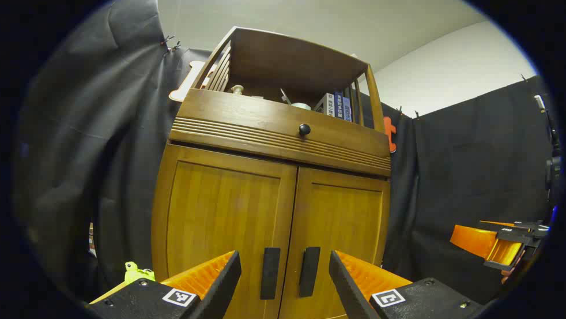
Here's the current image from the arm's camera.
please estimate depth for the books at (337,105)
Report lengths in mm. Number only.
Answer: 715
Is the surface at (412,226) nearer than 500 mm to the camera or not?
Answer: no
How far away does the cabinet at (270,212) sit from the point where this was shot? Report lengths in mm. Number only.
Answer: 339
How much more remote from the camera is the surface at (417,59) than the surface at (295,140)? Report lengths in mm. Number only.
Answer: 886
